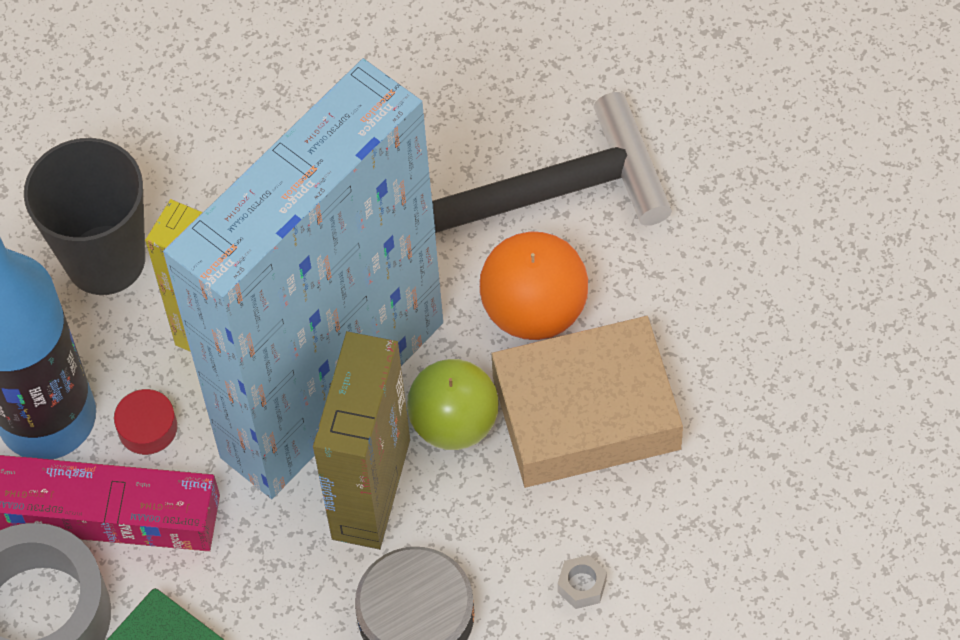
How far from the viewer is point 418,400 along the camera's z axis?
203.8 centimetres

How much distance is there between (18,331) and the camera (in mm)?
1915

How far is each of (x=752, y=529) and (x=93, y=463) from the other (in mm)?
487

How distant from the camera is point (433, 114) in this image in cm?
221.5

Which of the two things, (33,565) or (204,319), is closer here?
(204,319)

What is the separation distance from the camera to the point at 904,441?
2068 mm

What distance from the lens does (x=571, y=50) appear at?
2239 millimetres

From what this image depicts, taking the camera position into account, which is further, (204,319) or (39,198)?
(39,198)

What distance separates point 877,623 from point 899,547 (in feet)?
0.205

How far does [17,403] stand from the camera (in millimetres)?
1998

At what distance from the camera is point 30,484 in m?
2.032

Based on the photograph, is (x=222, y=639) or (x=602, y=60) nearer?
(x=222, y=639)

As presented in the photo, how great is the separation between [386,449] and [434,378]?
8.3 cm

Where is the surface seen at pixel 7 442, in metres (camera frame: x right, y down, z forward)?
(-0.354, 0.092, 2.078)

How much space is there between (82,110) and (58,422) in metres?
0.308

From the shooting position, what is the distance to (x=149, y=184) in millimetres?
2194

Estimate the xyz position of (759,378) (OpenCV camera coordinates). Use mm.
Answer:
(211, 44, 2097)
